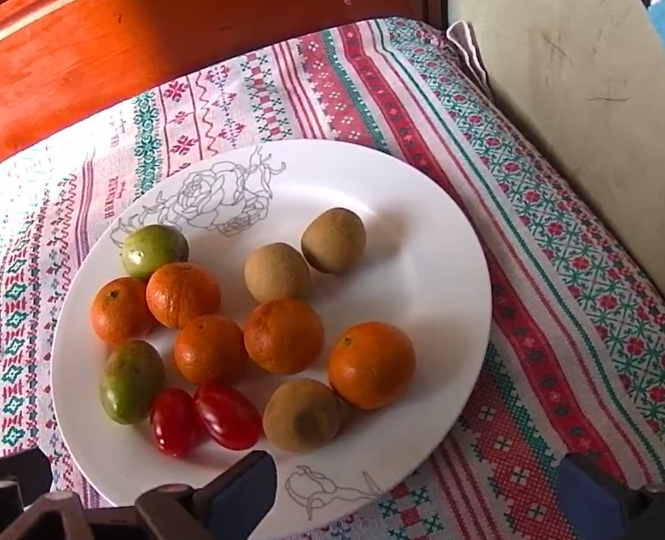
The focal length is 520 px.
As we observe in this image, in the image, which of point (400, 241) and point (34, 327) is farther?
point (34, 327)

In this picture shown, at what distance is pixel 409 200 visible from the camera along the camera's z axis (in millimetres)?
247

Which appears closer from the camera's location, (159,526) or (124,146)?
(159,526)

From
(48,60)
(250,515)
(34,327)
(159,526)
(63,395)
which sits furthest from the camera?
(48,60)

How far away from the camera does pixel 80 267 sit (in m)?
0.260

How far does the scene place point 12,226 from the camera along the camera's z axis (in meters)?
0.319

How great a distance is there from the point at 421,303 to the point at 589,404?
0.263 feet

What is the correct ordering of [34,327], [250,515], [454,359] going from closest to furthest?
[250,515]
[454,359]
[34,327]

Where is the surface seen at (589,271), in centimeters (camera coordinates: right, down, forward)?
(10.8, -0.1, 20.4)

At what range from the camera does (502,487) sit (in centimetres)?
16.8

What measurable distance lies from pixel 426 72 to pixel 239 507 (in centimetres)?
29.0

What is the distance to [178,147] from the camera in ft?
1.072

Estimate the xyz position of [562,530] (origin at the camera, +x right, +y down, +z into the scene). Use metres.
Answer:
(0.079, 0.091, 0.155)

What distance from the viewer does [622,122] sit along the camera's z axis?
195 mm

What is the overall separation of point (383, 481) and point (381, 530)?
0.070 feet

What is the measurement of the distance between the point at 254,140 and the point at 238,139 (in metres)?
0.011

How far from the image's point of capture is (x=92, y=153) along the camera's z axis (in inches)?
13.44

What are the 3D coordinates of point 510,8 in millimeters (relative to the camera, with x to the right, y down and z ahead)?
(96, -156, 268)

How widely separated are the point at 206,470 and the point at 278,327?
6.3 cm

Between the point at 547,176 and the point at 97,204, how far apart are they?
26.0 cm

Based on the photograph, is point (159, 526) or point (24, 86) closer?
point (159, 526)

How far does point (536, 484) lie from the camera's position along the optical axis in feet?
0.540

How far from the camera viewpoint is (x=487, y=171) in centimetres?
25.3
